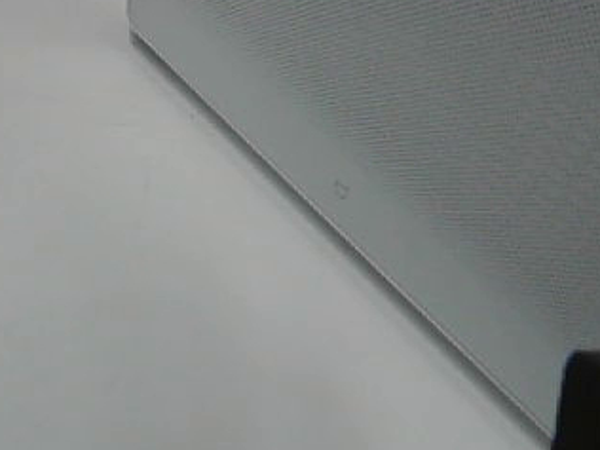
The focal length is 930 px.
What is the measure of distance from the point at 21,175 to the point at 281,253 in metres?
0.137

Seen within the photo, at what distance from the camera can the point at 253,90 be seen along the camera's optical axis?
1.521ft

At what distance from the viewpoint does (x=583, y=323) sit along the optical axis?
364 millimetres

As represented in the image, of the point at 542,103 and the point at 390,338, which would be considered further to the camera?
the point at 390,338

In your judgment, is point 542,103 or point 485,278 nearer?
point 542,103

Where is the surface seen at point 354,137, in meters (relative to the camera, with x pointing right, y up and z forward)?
(0.023, 0.039, 0.419)

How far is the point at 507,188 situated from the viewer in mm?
362

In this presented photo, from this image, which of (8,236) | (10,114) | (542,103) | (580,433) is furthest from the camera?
(10,114)

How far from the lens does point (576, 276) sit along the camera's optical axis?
356mm

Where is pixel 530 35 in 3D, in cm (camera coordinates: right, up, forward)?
(7.6, 6.3, 32.4)

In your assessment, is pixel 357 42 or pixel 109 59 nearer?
pixel 357 42

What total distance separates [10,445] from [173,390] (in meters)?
0.071

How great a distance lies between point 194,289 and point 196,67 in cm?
13.0

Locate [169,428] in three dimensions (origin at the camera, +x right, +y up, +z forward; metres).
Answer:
(-0.054, -0.084, 0.385)

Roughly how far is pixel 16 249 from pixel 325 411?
0.161 meters

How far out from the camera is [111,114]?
497 mm

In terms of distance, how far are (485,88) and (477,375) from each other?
142 millimetres

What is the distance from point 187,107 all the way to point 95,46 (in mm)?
71

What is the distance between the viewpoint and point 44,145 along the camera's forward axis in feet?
1.561

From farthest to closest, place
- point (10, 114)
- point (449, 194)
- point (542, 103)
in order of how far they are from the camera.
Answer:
point (10, 114) > point (449, 194) > point (542, 103)

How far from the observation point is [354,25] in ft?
1.268

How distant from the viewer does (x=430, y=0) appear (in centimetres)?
35.0

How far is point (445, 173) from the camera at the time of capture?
385 millimetres
